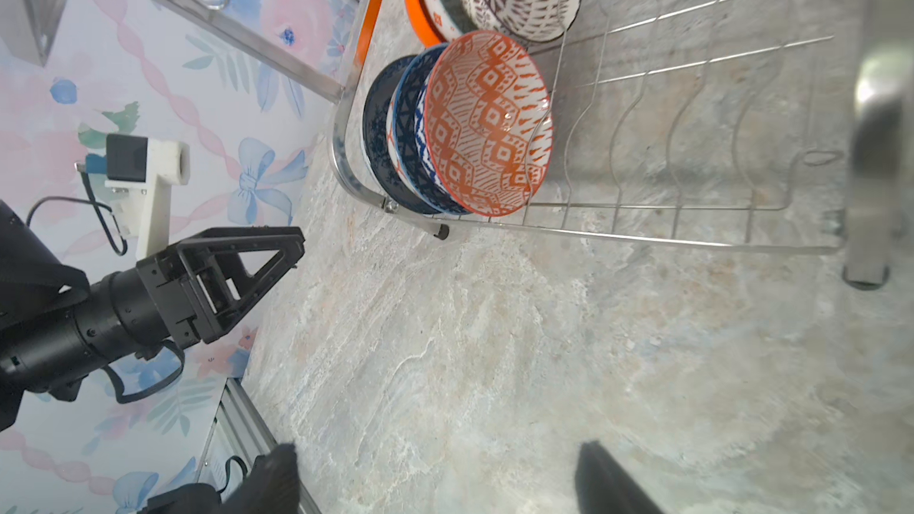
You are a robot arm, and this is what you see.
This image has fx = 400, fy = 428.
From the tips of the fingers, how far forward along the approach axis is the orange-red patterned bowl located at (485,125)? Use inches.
approximately 9.1 inches

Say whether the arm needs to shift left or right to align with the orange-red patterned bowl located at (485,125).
right

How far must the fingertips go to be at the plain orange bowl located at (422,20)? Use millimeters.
approximately 304 millimeters

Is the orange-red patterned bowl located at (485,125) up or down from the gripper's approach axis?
up

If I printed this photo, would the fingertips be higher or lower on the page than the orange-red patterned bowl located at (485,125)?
lower

